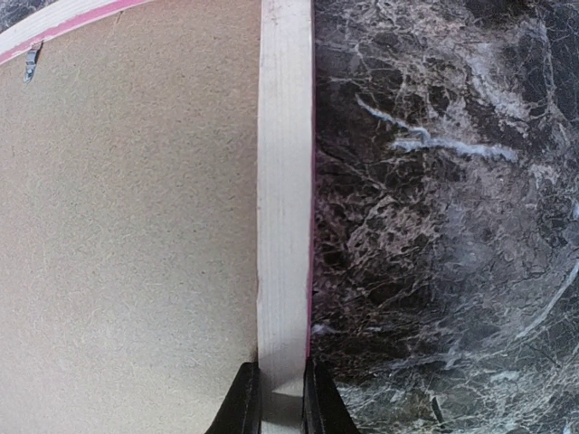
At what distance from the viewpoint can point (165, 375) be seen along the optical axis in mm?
103

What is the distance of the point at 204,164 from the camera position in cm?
9.4

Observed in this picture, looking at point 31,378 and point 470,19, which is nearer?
point 470,19

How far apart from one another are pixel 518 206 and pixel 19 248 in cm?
20.8

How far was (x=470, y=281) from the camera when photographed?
9.2cm

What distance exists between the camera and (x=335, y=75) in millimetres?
93

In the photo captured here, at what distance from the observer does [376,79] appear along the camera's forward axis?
9.1 centimetres

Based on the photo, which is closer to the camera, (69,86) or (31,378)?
(69,86)

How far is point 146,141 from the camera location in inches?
3.78

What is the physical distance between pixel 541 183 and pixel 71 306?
0.625 feet

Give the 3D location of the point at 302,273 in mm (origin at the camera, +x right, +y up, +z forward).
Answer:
(6, -17, 92)

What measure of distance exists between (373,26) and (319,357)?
11.7 centimetres

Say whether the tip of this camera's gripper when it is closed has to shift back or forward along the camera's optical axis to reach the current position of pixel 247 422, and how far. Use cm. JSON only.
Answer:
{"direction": "back", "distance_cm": 3.2}

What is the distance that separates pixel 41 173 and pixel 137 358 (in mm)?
87

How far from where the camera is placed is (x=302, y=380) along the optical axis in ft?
0.30

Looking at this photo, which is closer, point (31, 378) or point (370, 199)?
point (370, 199)

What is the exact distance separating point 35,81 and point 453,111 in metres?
0.17

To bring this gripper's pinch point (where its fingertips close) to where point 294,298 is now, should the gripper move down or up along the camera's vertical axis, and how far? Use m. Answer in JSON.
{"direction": "up", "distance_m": 0.027}

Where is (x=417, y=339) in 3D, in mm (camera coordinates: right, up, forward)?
(48, -43, 97)

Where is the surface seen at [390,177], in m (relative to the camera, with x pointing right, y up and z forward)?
(0.034, 0.013, 0.094)

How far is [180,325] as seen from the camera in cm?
10.0

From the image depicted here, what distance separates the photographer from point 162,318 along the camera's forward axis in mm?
100

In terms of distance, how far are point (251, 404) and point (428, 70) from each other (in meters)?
0.11

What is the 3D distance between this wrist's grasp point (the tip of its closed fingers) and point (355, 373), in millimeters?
29

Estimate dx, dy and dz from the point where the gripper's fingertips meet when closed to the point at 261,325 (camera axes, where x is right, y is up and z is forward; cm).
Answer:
(-0.6, 1.8, -0.1)
